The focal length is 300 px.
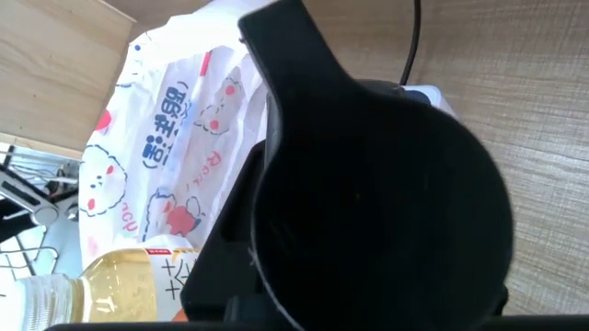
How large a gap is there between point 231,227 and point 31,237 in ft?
10.83

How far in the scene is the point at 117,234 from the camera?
30.5 cm

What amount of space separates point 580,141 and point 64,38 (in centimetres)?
75.0

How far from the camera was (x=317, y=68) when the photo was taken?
0.245 ft

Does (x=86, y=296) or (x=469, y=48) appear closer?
(x=86, y=296)

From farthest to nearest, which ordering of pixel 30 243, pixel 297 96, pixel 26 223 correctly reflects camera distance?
pixel 30 243 > pixel 26 223 > pixel 297 96

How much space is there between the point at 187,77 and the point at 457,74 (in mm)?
272

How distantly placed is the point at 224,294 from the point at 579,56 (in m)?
0.24

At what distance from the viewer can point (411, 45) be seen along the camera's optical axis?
0.24 m

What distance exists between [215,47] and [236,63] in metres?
0.04

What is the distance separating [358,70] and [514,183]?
15.2 centimetres

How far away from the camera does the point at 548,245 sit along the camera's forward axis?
16.9 cm

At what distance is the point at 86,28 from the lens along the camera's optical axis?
0.58 metres

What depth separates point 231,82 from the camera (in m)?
0.36

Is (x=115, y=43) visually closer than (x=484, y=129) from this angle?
No

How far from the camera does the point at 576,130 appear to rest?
0.17 metres

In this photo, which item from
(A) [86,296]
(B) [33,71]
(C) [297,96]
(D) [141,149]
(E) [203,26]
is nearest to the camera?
(C) [297,96]

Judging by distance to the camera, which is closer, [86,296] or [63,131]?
[86,296]

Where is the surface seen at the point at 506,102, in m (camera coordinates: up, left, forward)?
(0.041, -0.141, 0.197)

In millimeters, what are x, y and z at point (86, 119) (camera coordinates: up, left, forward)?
(93, 432, 621)

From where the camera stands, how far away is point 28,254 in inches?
98.88

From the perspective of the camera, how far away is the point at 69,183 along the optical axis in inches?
88.38

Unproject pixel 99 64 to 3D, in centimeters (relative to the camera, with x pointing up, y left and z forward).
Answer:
(20.5, 39.9, 61.1)
